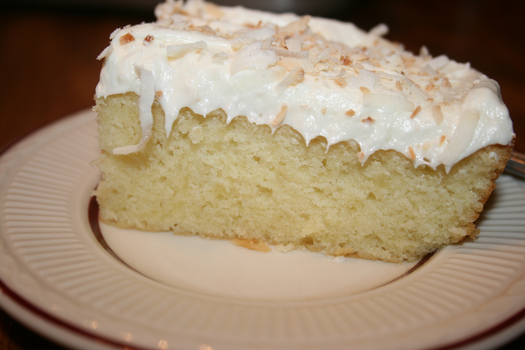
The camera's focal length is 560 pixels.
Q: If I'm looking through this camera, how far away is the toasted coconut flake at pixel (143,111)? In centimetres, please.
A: 13.6
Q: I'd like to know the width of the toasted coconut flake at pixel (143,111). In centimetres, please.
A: 0.3
